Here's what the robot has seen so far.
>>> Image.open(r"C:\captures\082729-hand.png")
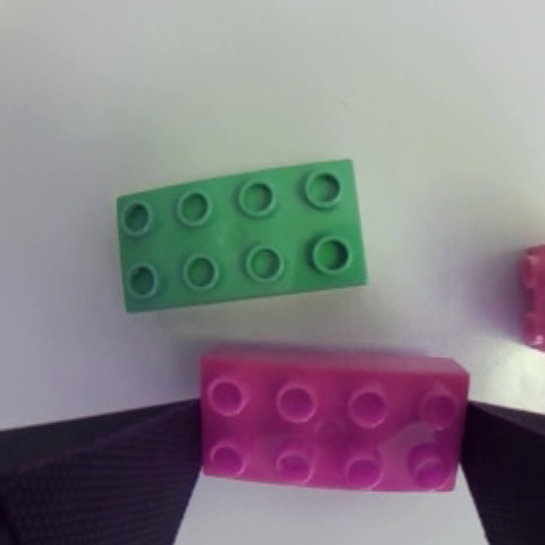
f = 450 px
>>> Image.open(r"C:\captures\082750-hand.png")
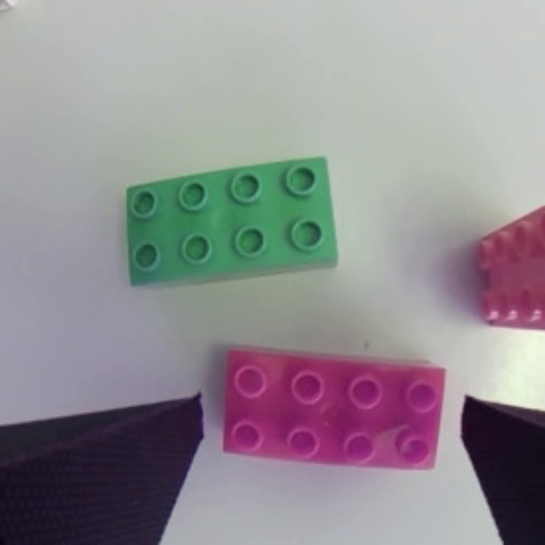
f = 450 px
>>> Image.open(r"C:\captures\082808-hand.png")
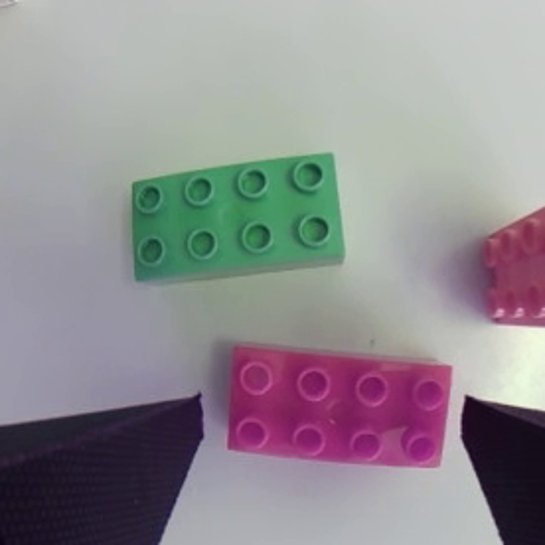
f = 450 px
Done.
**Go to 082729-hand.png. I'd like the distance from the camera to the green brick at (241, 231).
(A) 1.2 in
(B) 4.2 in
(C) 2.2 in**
(B)

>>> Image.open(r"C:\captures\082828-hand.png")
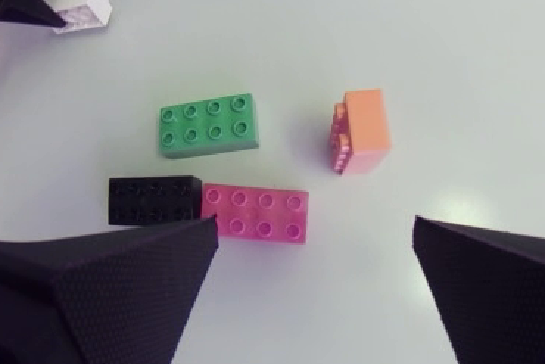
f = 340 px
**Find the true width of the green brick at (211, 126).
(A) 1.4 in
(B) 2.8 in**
(A)

